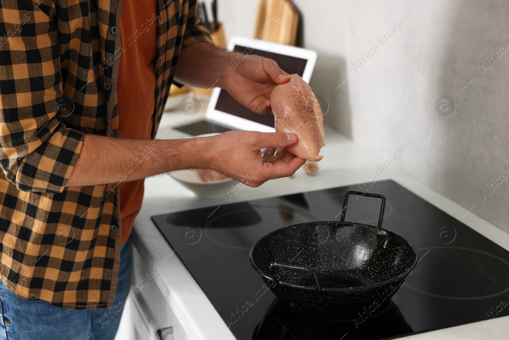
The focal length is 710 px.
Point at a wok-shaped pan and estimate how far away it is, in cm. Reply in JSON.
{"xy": [335, 266], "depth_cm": 115.5}
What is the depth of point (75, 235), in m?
1.149
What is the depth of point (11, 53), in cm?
97.2
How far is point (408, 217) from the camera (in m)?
1.303
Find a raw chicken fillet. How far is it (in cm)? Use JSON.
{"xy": [299, 117], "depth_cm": 114.1}
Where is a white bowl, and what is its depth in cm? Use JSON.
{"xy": [202, 185], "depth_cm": 136.8}
